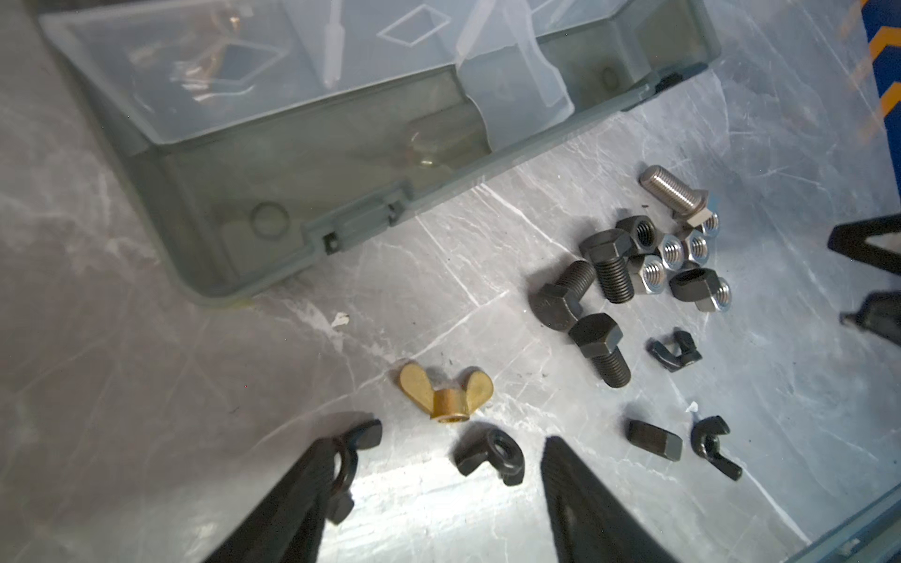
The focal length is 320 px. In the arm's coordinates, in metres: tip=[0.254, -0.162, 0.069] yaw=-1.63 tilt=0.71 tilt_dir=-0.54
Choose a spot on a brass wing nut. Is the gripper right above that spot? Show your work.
Brass wing nut: at (448, 405)
Where the gripper would land: (389, 410)
Error right in the image: about 0.023 m
Error up in the image: about 0.003 m
Image right, in the arm's axes = (cos(yaw), sin(yaw)) = (cos(-1.63), sin(-1.63)) = (-0.059, -0.998)
Image up, in the arm's axes = (-sin(yaw), cos(yaw)) = (0.998, -0.059)
Move = error right * image right + error up * image up = 0.023 * (-0.059, -0.998) + 0.003 * (0.998, -0.059) = (0.002, -0.023) m
Goal = tip + move = (0.254, -0.162) + (0.002, -0.023) = (0.256, -0.185) m
Length of the move = sqrt(0.002^2 + (-0.023)^2) = 0.023 m
Lined up (within 0.02 m)? 0.023 >= 0.02, so no
